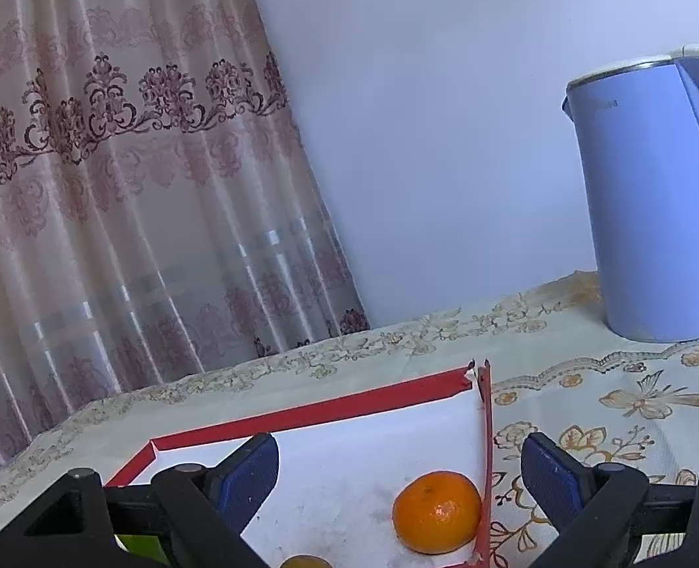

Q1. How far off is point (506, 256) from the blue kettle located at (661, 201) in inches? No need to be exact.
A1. Approximately 31 in.

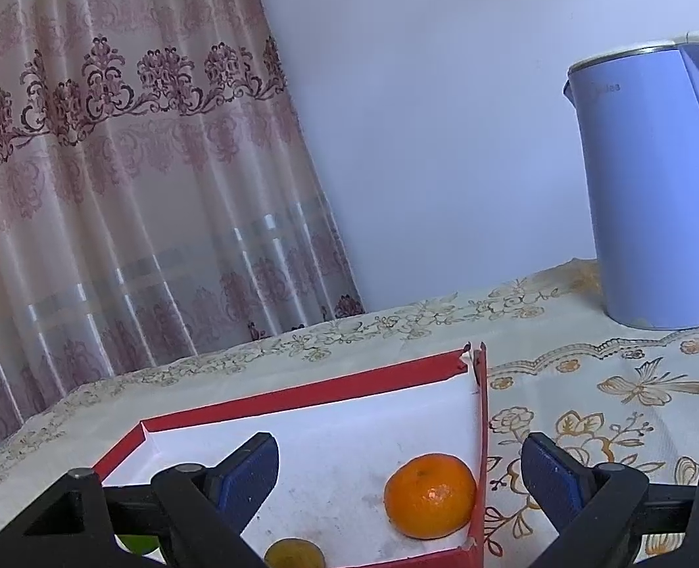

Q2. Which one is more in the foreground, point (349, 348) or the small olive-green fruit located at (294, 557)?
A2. The small olive-green fruit located at (294, 557).

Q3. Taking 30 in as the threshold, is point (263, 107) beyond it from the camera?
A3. Yes.

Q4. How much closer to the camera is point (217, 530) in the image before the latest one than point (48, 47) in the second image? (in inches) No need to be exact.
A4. 34 in.

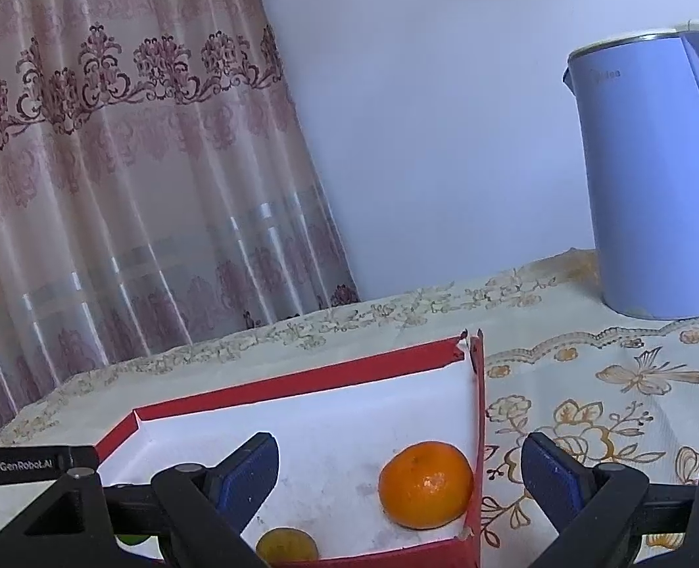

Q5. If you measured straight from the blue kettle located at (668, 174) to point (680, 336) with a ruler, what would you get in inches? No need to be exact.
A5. Approximately 5 in.

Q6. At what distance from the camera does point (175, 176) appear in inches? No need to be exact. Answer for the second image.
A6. Approximately 44 in.

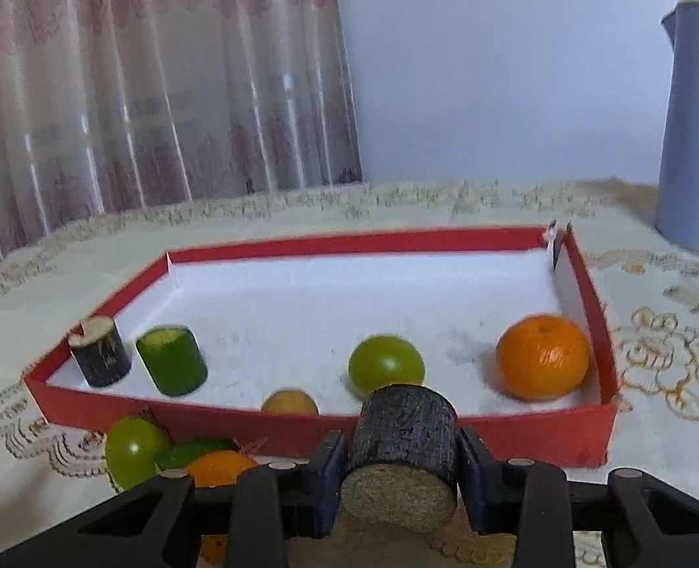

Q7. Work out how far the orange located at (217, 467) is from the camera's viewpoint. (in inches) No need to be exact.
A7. Approximately 6 in.

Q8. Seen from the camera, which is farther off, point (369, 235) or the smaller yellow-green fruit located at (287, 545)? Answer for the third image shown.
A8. Point (369, 235).

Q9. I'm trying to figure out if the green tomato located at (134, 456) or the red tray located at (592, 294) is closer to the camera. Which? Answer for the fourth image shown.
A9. The green tomato.

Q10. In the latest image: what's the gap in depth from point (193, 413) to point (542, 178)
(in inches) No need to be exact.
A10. Approximately 33 in.

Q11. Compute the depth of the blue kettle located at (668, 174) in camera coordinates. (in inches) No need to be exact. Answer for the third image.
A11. Approximately 12 in.

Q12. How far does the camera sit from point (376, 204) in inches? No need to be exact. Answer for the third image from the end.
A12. Approximately 51 in.

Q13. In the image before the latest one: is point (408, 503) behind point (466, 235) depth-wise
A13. No.

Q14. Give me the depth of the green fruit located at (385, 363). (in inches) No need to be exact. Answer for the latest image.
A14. Approximately 9 in.

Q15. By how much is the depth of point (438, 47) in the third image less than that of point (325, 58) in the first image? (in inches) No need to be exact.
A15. 9 in.

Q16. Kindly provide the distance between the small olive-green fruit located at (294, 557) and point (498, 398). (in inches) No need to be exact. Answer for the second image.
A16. Approximately 8 in.

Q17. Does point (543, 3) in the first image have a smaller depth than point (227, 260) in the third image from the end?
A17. Yes.

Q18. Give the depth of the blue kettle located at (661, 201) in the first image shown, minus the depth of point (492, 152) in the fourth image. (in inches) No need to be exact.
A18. -31 in.

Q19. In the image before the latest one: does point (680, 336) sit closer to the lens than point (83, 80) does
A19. Yes.

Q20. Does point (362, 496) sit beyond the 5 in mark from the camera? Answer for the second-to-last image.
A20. Yes.

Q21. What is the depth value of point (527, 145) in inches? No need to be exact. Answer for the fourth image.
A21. Approximately 41 in.

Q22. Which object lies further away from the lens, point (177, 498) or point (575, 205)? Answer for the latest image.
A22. Point (575, 205).

